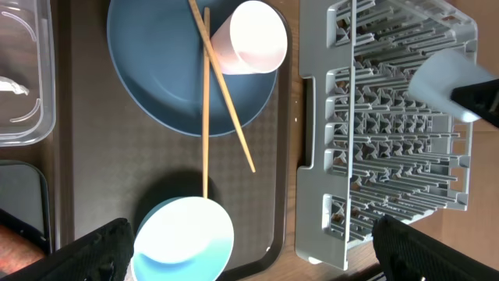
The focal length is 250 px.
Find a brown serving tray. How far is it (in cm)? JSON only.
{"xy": [127, 163], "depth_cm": 29.1}
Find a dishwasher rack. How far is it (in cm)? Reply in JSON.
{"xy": [382, 160], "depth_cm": 54.9}
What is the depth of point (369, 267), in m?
0.59
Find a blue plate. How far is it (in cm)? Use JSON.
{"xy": [154, 42], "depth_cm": 29.6}
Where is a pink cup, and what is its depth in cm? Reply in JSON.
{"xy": [250, 37], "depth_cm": 28.8}
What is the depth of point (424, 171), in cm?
67.2
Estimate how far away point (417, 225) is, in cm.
70.5
